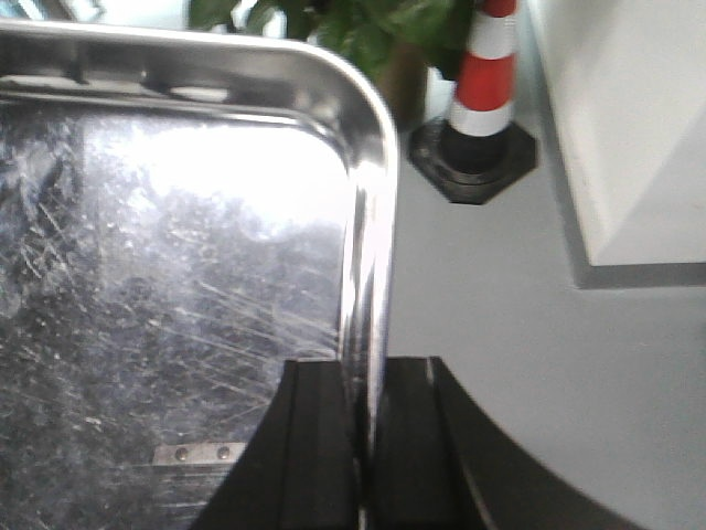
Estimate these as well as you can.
lens-to-spot at (638, 223) distance - 117.6 centimeters.
the grey floor near (496, 332) depth - 101.7 centimeters.
farther from viewpoint the spot at (61, 356) vs the spot at (531, 284) - The spot at (531, 284).
measured depth of the spot at (135, 315) - 15.3 centimeters.
sensor-to-spot at (70, 353) distance - 15.4 centimeters.
the spot at (190, 198) / the grey floor near (496, 332) distance - 93.2 centimeters.
sensor-to-spot at (60, 53) distance - 17.3 centimeters.
